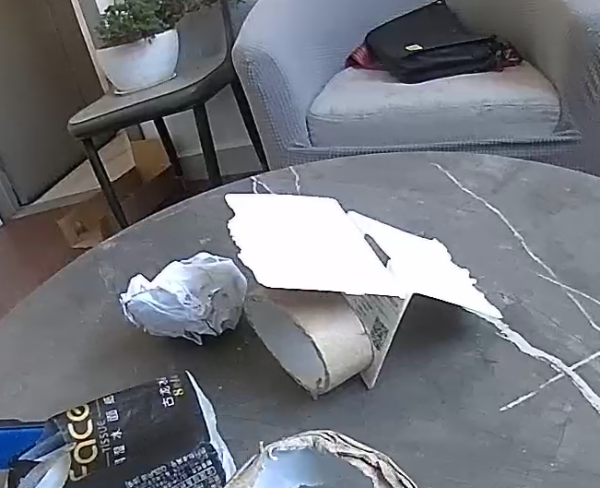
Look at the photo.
Relative to the camera, the surface at column 586, row 205 sits at a depth of 0.3 meters.
Of the surface at column 382, row 36 and the surface at column 299, row 184, the one sitting further away is the surface at column 382, row 36.
How much farther the surface at column 19, row 201 is than the surface at column 161, row 104 from the camera: 1.1 meters.
